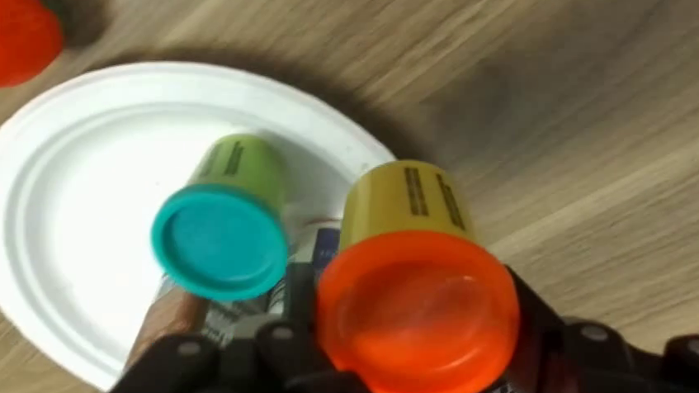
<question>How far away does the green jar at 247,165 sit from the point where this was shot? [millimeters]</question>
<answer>227 mm.</answer>
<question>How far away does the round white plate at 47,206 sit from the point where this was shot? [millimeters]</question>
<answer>269 mm.</answer>
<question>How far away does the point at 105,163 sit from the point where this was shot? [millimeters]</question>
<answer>259 mm.</answer>
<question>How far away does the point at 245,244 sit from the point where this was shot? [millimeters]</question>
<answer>218 mm.</answer>
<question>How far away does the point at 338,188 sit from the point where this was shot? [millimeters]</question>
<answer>261 mm.</answer>
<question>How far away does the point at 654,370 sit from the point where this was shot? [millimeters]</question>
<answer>126 mm.</answer>
